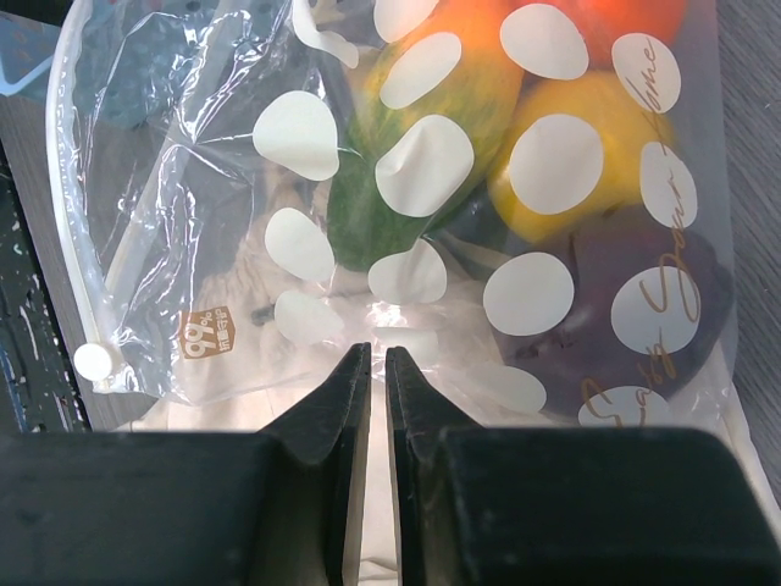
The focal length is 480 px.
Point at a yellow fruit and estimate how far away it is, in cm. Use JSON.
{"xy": [594, 98], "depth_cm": 15.1}
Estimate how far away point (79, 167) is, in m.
0.161
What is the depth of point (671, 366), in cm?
16.4
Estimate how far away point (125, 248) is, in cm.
17.2
